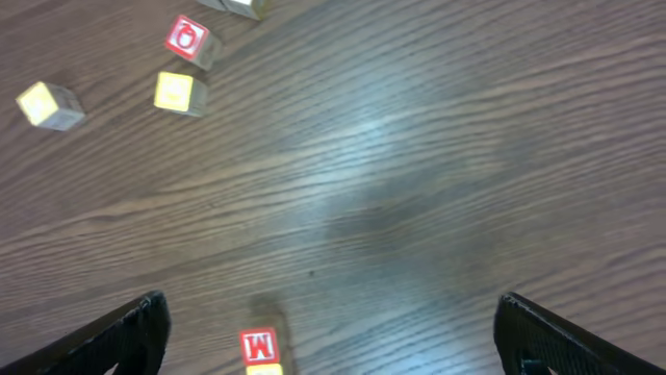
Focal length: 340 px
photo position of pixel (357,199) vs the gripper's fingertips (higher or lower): Higher.
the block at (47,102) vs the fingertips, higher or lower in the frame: Higher.
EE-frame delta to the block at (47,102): Left 0.25 m, up 0.02 m, forward 0.23 m.
